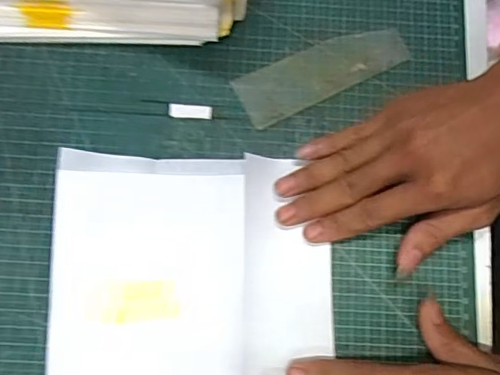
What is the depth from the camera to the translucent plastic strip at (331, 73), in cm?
36.7
